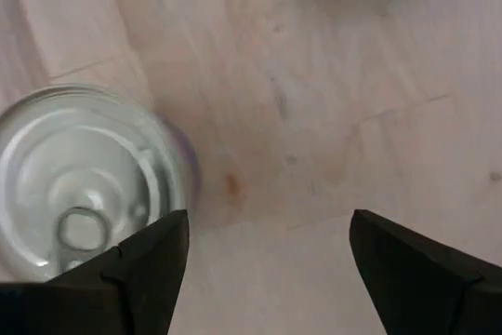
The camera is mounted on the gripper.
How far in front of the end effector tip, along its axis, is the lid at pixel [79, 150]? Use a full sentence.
The fingertips would draw level with the lid at pixel [79, 150] after a forward move of 4.6 centimeters.
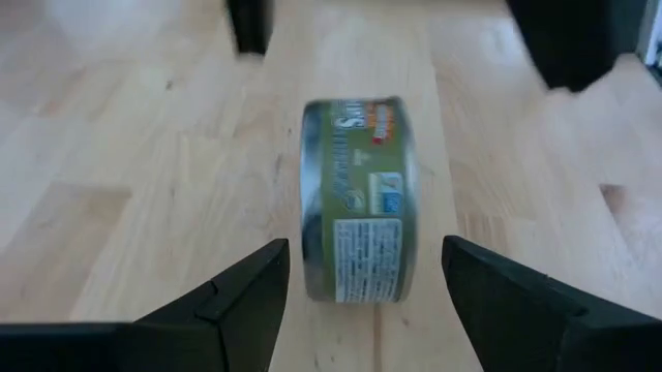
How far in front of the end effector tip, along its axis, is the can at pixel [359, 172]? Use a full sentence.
The fingertips would draw level with the can at pixel [359, 172] after a forward move of 0.9 centimeters.
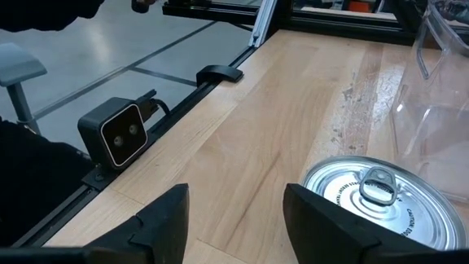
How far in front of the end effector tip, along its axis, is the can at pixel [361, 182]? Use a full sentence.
The fingertips would draw level with the can at pixel [361, 182] after a forward move of 5.7 centimeters.
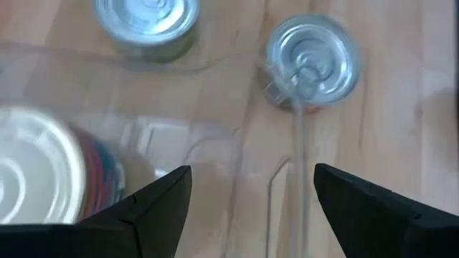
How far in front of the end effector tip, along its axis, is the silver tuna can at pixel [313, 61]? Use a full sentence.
The fingertips would draw level with the silver tuna can at pixel [313, 61] after a forward move of 11.3 centimeters.
